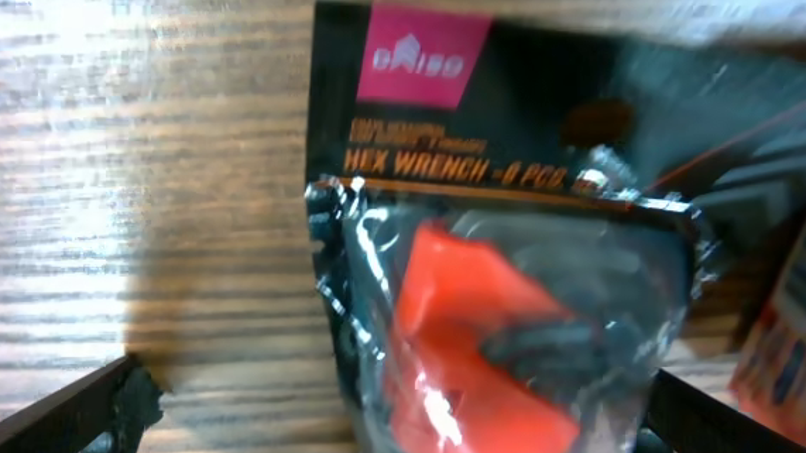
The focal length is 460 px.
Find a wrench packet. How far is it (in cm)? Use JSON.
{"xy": [448, 82], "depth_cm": 6.9}
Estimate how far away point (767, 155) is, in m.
0.078
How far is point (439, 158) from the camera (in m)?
0.074
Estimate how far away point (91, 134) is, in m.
0.072
